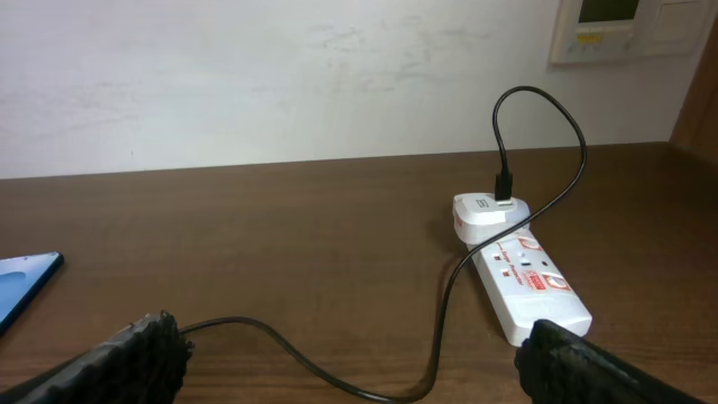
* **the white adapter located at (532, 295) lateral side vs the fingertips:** right
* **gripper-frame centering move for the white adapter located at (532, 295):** right: 143 mm, then down: 122 mm
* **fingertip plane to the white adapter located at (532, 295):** 166 mm
